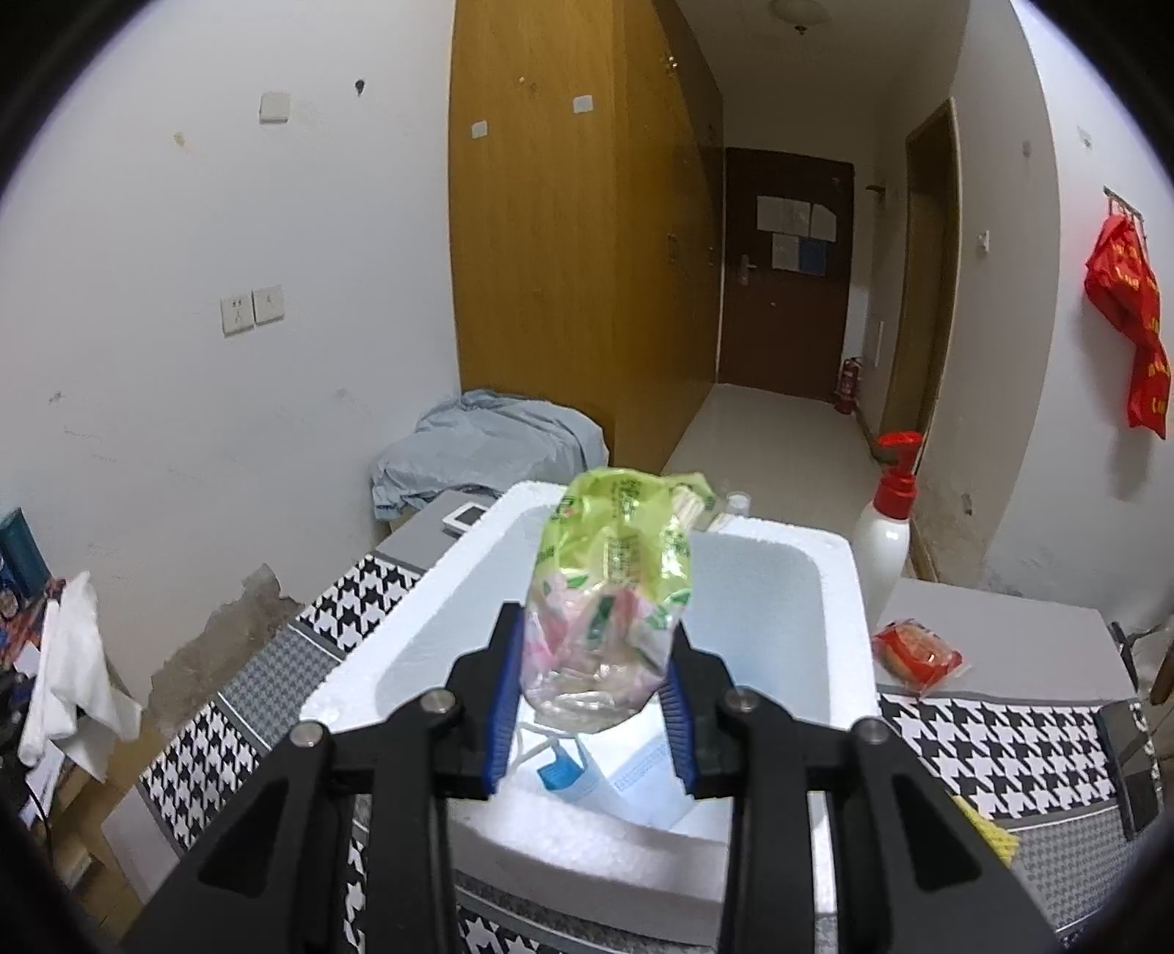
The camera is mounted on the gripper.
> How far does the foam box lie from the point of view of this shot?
roughly 7.9 in
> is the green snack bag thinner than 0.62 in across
no
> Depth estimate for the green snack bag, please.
roughly 4.2 in
